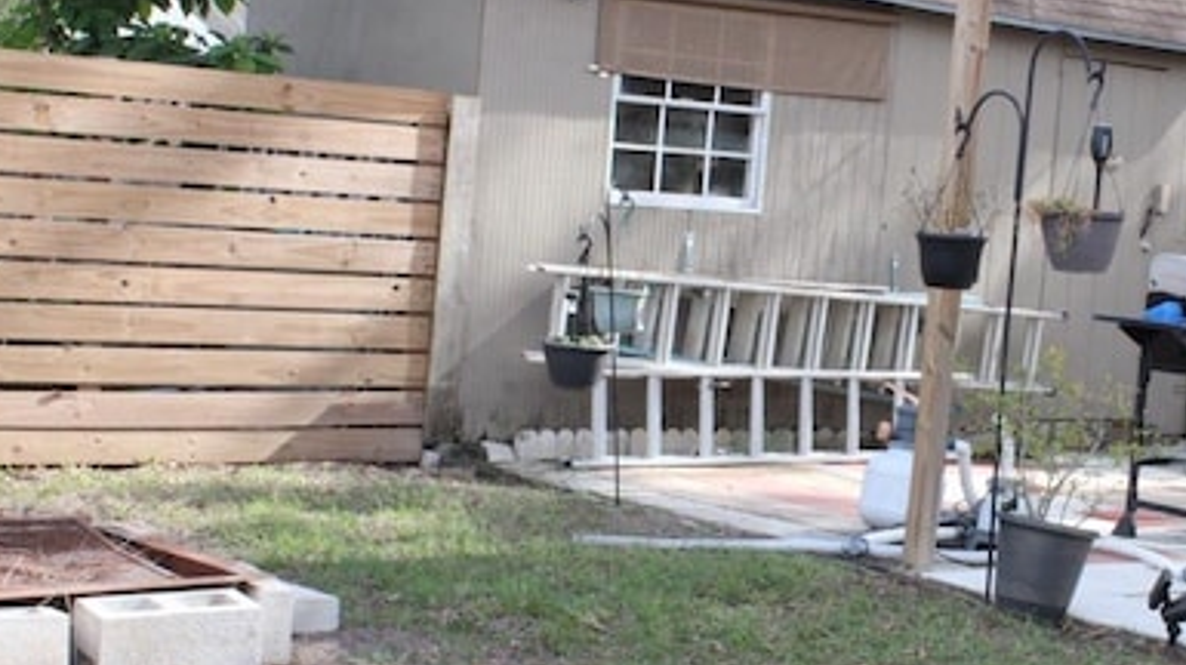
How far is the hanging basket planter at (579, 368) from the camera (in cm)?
943.8
